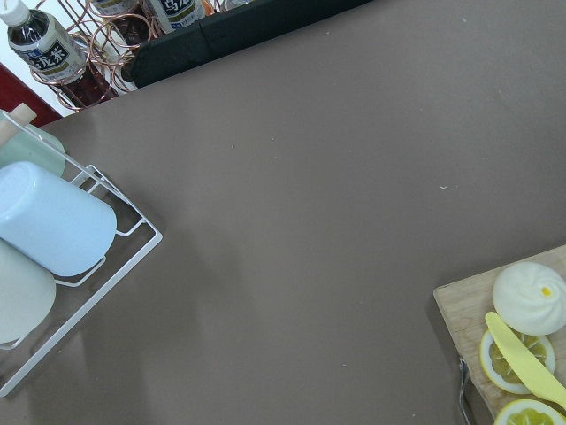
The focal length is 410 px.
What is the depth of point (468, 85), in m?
0.452
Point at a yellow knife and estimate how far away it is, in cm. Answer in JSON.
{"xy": [529, 369], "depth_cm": 32.5}
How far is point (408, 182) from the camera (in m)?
0.424
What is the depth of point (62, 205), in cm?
31.9
